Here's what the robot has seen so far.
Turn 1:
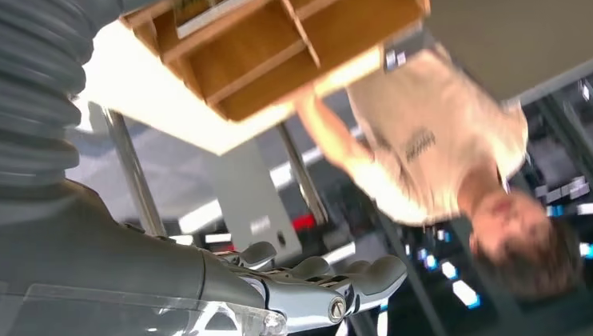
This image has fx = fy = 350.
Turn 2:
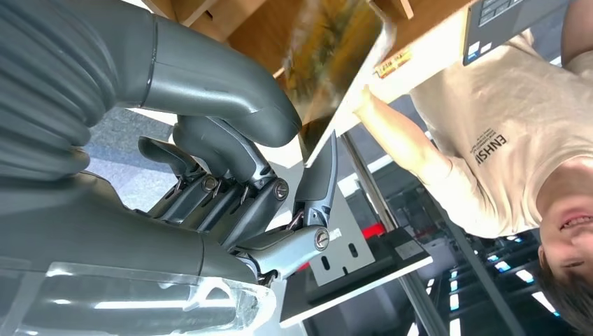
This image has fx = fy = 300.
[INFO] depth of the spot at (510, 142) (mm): 606
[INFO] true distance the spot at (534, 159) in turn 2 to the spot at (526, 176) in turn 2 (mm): 37
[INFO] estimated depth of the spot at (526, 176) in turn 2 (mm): 591
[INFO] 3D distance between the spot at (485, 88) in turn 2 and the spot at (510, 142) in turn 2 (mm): 138
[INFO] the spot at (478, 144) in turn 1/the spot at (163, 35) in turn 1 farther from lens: spot at (478, 144) in turn 1
